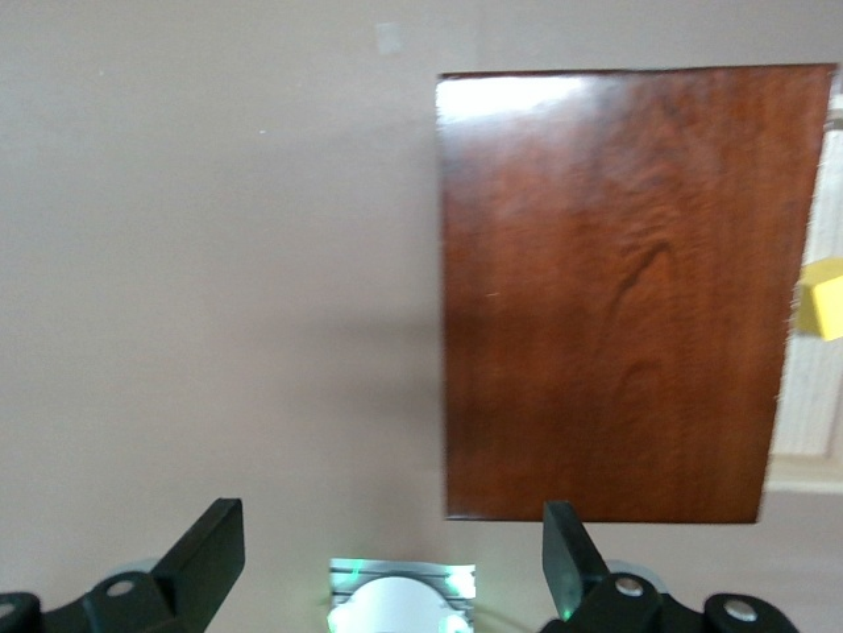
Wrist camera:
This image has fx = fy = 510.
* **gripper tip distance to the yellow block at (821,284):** 16 inches.
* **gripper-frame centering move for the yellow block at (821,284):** Right by 13 inches / up by 3 inches.
